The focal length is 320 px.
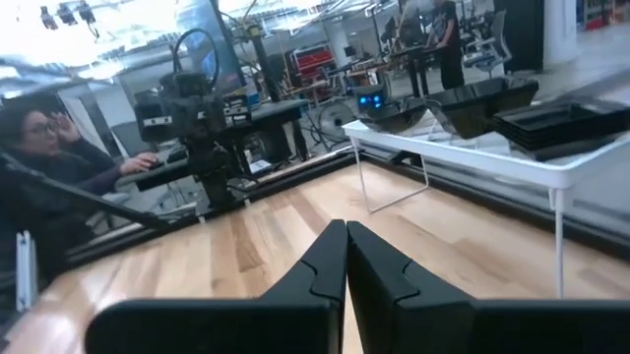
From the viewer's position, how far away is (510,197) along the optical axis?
41.8 centimetres

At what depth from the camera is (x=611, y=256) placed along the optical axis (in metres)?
0.310

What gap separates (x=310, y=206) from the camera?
57.5cm

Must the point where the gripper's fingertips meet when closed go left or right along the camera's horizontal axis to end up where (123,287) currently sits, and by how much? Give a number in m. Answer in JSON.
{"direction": "left", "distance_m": 0.298}

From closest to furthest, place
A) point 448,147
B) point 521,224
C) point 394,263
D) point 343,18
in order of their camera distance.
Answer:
point 394,263 < point 448,147 < point 521,224 < point 343,18

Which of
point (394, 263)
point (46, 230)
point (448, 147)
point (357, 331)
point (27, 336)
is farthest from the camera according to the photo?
point (46, 230)

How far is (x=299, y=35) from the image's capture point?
300.7 centimetres

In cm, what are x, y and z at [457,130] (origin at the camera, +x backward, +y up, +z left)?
(-29.5, 4.5, -13.1)

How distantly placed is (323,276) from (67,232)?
0.812m

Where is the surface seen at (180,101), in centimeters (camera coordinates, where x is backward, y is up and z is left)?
(-52.6, 12.8, 22.1)

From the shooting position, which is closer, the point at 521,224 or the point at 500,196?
the point at 521,224

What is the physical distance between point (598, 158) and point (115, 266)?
2.114 ft

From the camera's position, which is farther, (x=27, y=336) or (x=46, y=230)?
(x=46, y=230)

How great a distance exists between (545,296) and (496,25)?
4.061 meters

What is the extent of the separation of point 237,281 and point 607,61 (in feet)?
16.001

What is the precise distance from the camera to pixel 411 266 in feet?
0.235

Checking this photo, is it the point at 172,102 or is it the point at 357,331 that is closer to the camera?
the point at 357,331

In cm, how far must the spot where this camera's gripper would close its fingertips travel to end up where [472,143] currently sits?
18.7

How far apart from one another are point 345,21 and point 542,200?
312.5 centimetres

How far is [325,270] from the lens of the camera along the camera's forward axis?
2.74 inches

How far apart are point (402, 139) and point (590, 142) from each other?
0.507ft

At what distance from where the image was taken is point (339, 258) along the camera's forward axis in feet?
0.250

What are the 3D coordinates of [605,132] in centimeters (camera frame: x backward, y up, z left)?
(-21.3, 3.2, -19.5)

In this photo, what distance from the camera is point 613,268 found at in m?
0.296

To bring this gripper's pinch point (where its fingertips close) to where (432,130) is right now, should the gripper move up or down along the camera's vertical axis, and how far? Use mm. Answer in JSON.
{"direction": "up", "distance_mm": 69}

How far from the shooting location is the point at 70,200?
68.4 cm

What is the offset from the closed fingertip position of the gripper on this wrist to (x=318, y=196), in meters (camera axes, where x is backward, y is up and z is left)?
(-0.504, -0.014, 0.004)
